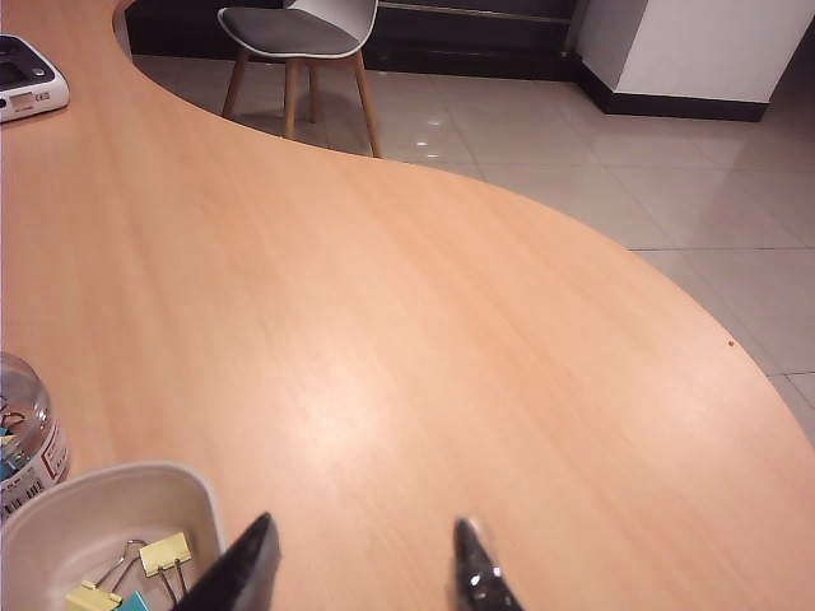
After a horizontal flip of the picture, would the jar sit further to the left or right than the yellow clip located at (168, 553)?

right

If a robot correctly reported which side of the yellow clip the jar is on, what did it report, right or left?

left

